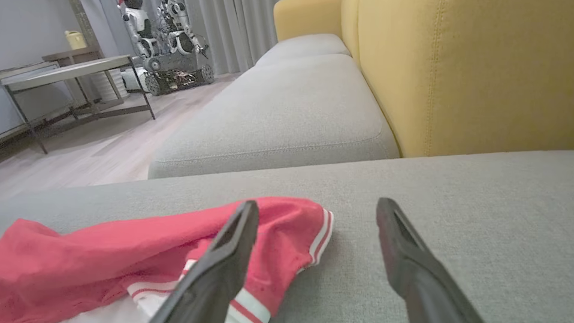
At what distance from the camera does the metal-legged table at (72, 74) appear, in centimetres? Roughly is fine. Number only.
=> 189
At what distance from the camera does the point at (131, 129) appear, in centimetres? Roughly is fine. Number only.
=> 221
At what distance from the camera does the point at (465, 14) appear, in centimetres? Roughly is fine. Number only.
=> 42
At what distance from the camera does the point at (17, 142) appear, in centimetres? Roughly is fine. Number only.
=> 248
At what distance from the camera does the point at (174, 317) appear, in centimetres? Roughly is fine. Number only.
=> 6
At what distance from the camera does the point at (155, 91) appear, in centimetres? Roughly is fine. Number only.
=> 327
